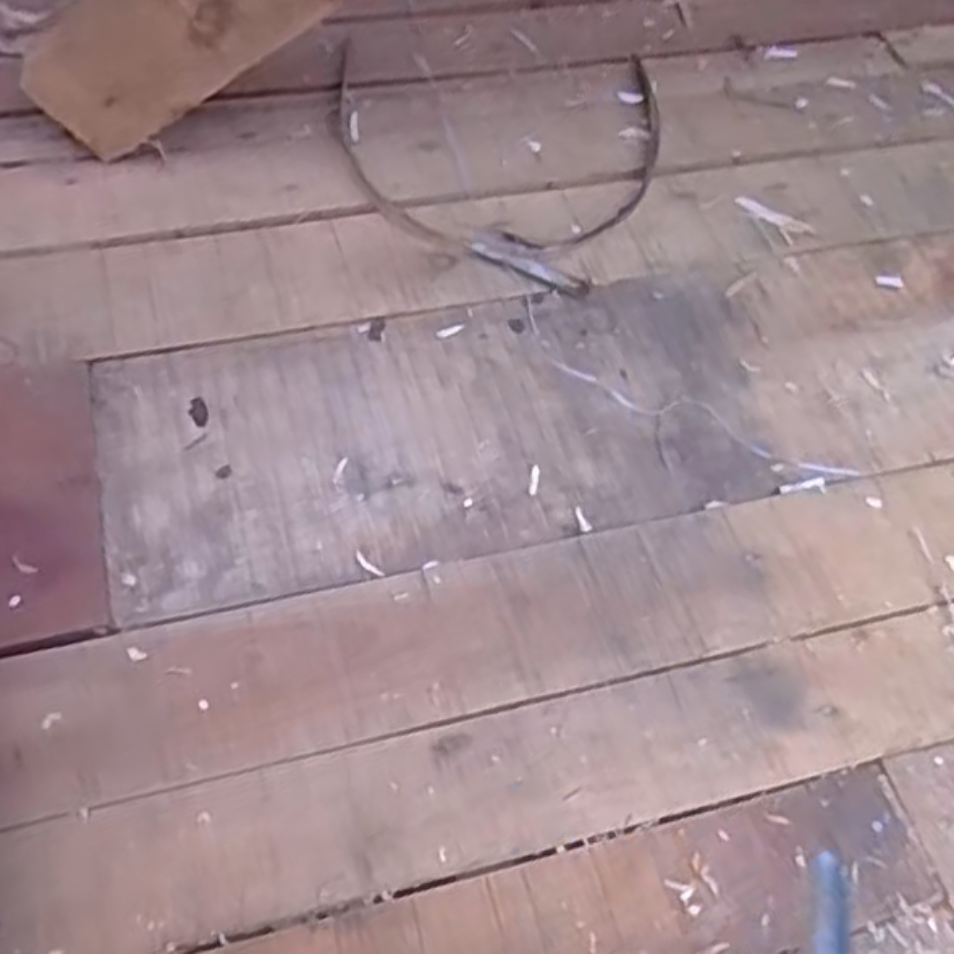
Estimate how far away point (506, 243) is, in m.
0.80
